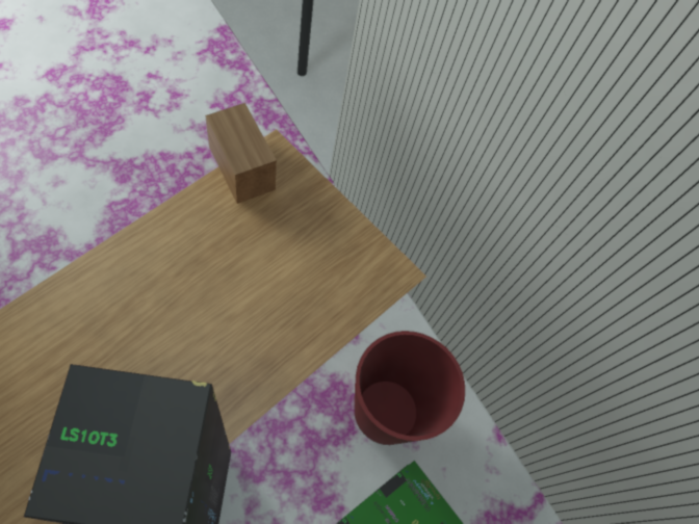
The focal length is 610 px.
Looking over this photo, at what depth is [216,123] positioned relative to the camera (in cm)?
56.0

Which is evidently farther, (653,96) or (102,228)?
(653,96)

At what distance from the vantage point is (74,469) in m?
0.265

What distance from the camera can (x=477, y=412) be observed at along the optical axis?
1.721 feet

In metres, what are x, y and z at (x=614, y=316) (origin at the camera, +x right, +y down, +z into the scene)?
(0.348, 0.072, 0.830)

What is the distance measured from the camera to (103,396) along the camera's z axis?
0.920 feet

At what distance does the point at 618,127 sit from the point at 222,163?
17.15 inches

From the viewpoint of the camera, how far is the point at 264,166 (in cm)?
55.0

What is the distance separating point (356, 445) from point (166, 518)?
0.254m

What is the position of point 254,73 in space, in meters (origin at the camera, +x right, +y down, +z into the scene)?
(-0.104, -0.206, 0.656)

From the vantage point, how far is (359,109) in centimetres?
120.9

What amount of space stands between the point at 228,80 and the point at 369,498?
1.453 ft

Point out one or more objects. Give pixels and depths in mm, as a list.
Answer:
- cup (407, 389): 518 mm
- block (241, 152): 549 mm

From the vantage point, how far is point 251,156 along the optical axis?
0.548 m

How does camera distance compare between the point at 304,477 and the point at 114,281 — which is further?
the point at 114,281

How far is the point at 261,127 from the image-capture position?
626mm

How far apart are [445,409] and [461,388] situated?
0.026 metres

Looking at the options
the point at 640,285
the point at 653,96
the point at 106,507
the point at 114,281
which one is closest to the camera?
the point at 106,507
